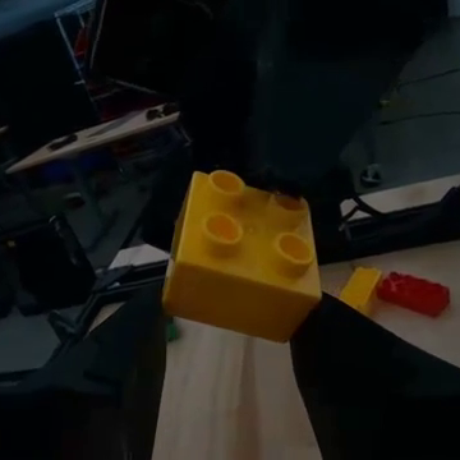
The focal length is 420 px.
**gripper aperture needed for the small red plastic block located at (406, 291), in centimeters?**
Looks like 3.5 centimeters.

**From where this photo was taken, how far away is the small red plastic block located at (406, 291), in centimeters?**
It's about 44.9 centimeters away.

